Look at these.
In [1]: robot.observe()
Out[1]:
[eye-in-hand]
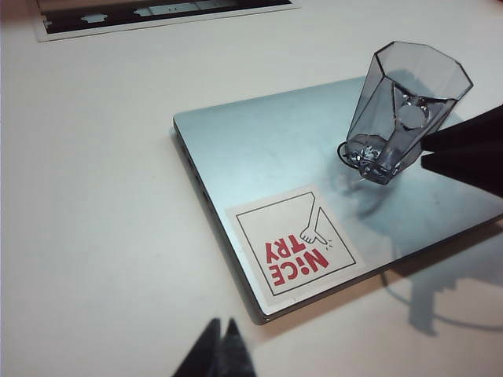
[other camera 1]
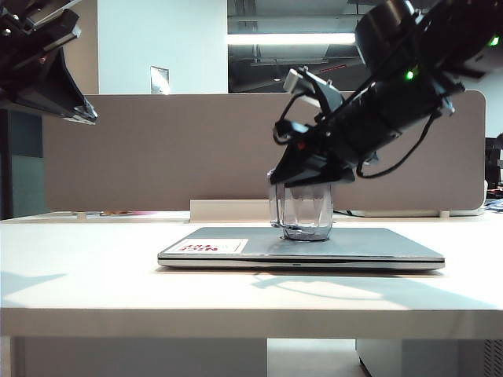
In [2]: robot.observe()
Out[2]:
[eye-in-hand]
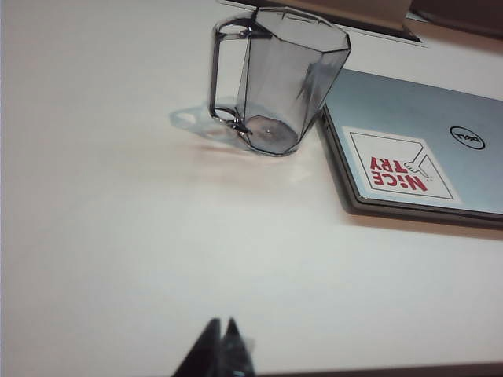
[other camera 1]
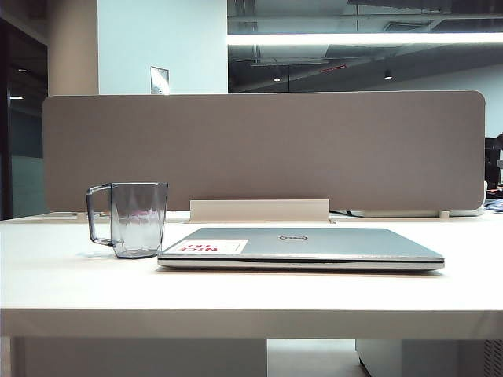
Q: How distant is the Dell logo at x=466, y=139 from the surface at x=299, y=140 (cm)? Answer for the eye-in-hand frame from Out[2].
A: That's roughly 20.3 cm.
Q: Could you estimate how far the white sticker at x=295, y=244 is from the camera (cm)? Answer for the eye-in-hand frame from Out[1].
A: Close to 29.6 cm.
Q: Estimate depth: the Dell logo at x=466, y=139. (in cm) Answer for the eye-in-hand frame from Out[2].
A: 38.8 cm or so.
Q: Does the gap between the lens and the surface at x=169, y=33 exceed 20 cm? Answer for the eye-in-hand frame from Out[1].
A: Yep.
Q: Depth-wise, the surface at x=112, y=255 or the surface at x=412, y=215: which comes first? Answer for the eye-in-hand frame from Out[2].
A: That's the surface at x=112, y=255.
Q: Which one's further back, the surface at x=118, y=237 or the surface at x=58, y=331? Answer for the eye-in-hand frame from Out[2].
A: The surface at x=118, y=237 is more distant.
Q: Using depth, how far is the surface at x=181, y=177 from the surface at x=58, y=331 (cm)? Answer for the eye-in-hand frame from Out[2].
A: About 13.1 cm, straight-line.
